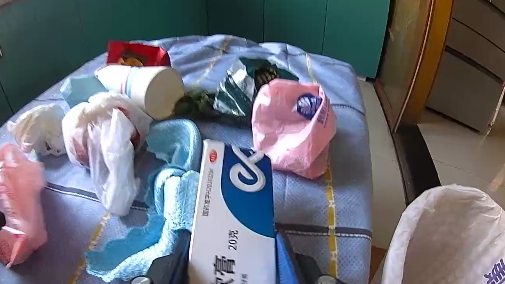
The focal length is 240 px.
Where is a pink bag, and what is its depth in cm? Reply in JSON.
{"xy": [293, 119], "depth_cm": 16.1}
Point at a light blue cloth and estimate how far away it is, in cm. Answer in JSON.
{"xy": [174, 142], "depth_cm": 18.5}
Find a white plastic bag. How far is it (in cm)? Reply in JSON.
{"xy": [111, 150], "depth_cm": 14.7}
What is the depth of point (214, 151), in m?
0.13
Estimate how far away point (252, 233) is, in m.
0.11
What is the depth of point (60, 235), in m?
0.14
